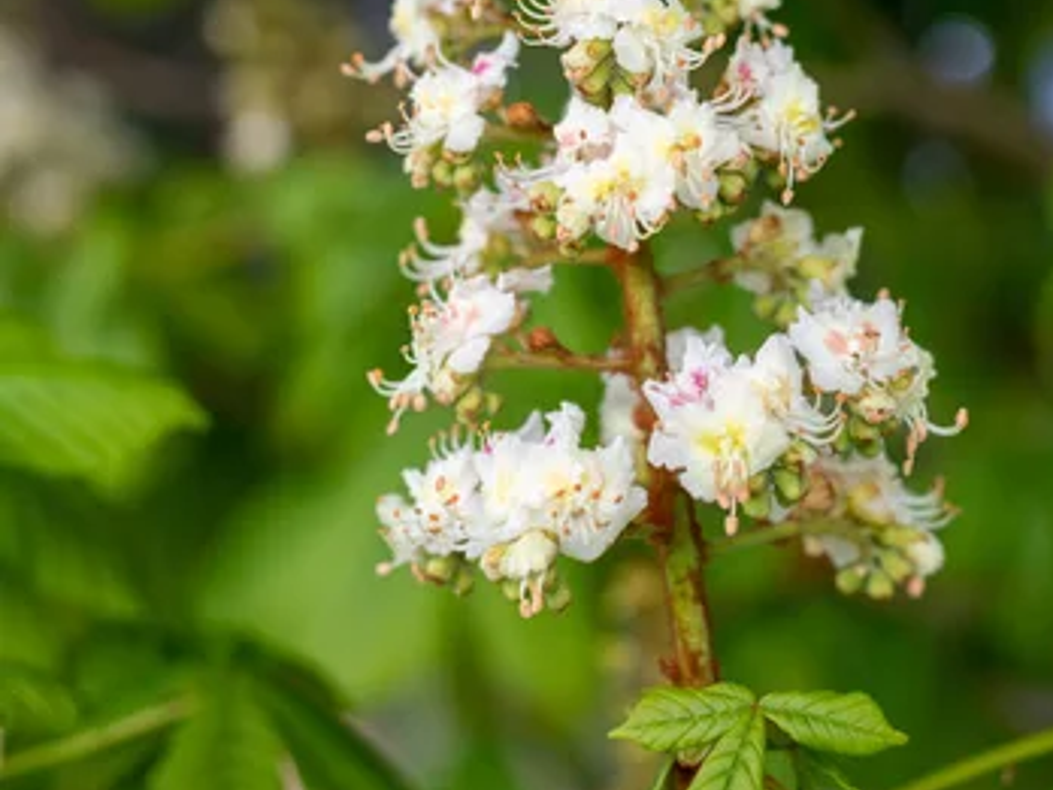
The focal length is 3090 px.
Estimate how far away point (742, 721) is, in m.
0.521
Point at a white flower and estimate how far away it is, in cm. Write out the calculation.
Position in the image: (718, 440)
Edges: (646, 391), (770, 467)
Size in the image = √((770 - 646)² + (467 - 391)²) = 145 px
Physical size ≈ 2.5 cm
Distance from the camera = focal length × physical size / size in the image = 3090 × 2.5 / 145 = 53.3 cm
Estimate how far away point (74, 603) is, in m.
0.711
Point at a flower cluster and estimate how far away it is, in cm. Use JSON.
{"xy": [612, 113], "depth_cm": 53.1}
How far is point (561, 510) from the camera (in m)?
0.526
